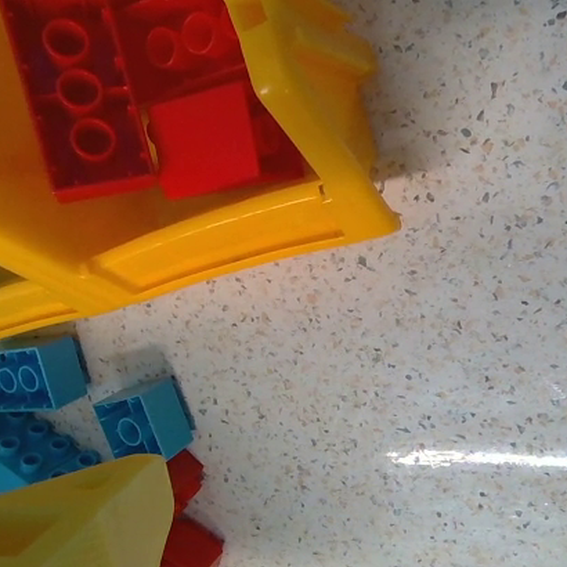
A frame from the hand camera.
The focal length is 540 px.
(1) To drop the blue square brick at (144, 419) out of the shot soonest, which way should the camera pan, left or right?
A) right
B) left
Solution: A
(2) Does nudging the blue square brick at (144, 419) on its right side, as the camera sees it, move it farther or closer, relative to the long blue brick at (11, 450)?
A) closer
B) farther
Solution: A
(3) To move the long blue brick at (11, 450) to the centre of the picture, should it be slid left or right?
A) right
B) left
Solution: A
